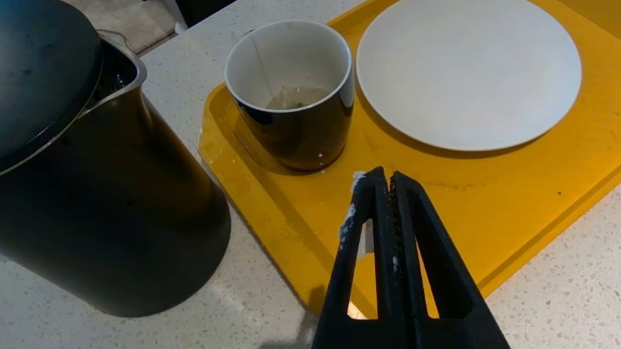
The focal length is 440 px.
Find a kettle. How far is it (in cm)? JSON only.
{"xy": [50, 158], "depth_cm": 19.3}
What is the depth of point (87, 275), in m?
0.26
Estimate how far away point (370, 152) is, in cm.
38.4
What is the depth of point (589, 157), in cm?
36.9
